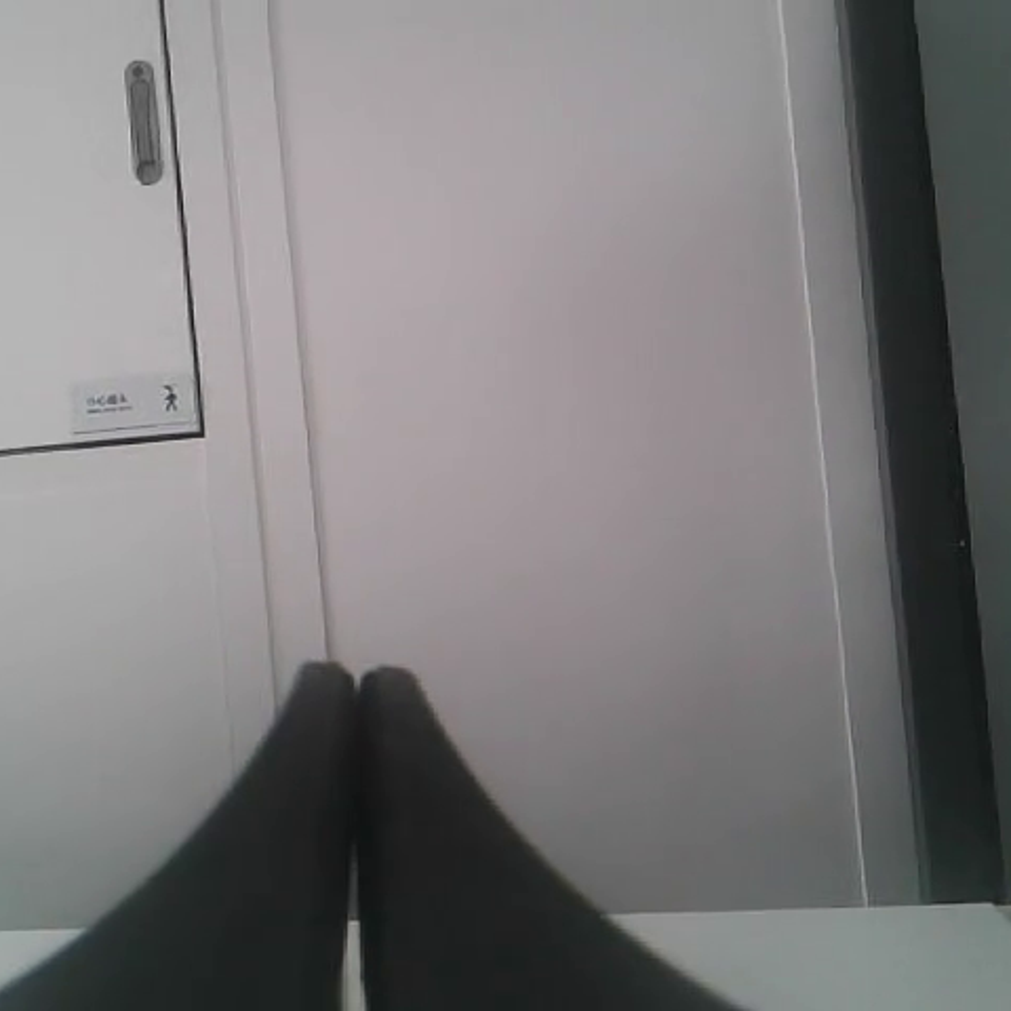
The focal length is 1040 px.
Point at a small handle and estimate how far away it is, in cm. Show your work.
Position in the image: (144, 125)
Edge pixels: (139, 62), (149, 183)
Apparent size = sqrt((149 - 139)^2 + (183 - 62)^2) = 121 px
True size: about 12.0 cm
Distance = focal length * true size / apparent size = 1040 * 12.0 / 121 = 103.1 cm
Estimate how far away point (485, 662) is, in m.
0.943
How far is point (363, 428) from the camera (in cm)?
96.8
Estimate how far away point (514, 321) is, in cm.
94.2
